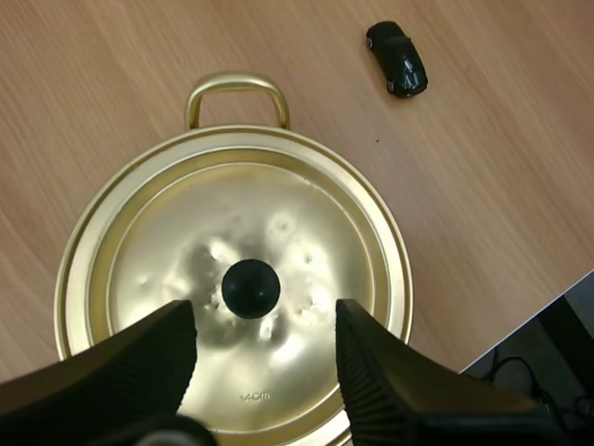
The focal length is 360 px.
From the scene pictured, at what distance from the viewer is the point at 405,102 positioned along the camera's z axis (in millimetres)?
295

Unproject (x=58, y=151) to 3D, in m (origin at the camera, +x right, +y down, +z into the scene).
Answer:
(-0.168, -0.048, 0.244)

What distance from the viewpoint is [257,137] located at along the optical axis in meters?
0.189

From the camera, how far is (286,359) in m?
0.168

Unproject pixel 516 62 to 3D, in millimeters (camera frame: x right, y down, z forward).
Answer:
(191, -144, 321)

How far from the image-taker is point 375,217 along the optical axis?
19.2 cm

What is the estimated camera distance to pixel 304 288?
0.179 metres

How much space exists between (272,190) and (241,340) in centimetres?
7.6

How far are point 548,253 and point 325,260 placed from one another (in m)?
0.216

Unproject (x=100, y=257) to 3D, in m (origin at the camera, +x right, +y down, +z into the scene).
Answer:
(-0.094, 0.016, 0.166)

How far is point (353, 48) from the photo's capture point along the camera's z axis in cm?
29.6

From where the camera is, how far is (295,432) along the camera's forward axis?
0.525 feet

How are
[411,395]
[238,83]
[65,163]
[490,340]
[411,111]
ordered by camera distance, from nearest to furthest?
[411,395]
[238,83]
[65,163]
[490,340]
[411,111]

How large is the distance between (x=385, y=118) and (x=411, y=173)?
4.9 cm

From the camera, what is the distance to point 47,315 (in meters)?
0.224

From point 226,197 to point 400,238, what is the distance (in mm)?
94

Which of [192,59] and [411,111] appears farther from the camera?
[411,111]

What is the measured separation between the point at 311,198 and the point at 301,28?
17.7 cm

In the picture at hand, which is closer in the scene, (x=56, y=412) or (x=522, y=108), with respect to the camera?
(x=56, y=412)

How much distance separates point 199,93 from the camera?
17.7 centimetres

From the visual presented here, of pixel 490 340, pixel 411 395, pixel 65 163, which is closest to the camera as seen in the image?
pixel 411 395

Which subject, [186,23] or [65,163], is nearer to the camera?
[65,163]

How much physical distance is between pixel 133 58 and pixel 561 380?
1145 millimetres
